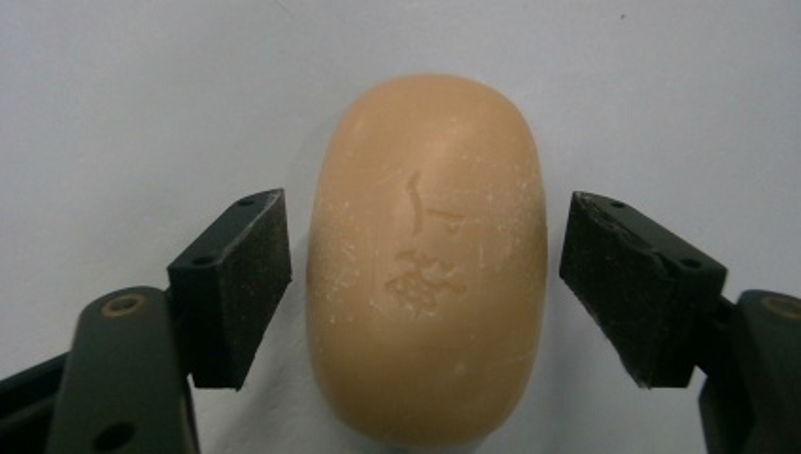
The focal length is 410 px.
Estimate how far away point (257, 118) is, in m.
0.12
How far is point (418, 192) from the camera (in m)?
0.08
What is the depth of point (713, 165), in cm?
12.1
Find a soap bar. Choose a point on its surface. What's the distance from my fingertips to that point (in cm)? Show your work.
Where the fingertips would meet: pixel (418, 209), depth: about 10.8 cm
Soap bar: pixel (426, 267), depth: about 8.1 cm
Forward = object depth - fingertip depth = 8.1 - 10.8 = -2.7 cm
Right of the fingertips: about 0.0 cm
Down from the fingertips: about 1.3 cm
Total distance = sqrt(forward^2 + right^2 + down^2) = sqrt((-2.7)^2 + 0.0^2 + 1.3^2) = 3.0 cm
